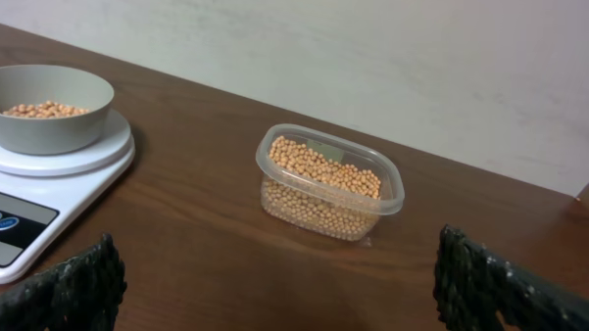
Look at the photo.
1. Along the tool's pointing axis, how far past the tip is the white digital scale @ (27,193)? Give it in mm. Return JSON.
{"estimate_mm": 158}
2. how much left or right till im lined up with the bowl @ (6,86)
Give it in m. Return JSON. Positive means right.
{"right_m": -0.268}
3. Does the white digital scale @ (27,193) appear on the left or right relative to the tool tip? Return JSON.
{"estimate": "left"}
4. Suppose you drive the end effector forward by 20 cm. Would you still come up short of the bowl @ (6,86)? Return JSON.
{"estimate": true}
